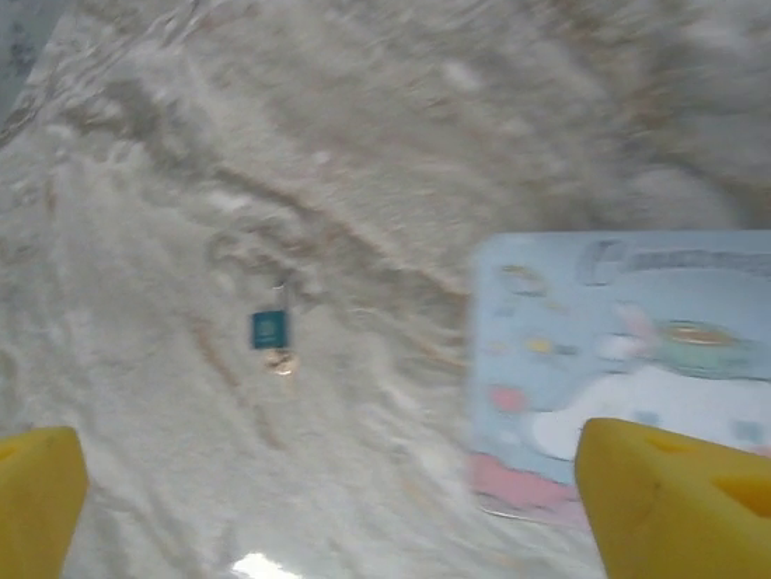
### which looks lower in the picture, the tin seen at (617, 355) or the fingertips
the fingertips

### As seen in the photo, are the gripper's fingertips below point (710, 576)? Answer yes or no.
no

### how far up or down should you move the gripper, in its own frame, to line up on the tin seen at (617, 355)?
down by 3.0 in

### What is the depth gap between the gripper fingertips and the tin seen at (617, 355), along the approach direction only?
4.8 in

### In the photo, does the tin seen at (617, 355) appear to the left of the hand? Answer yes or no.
no

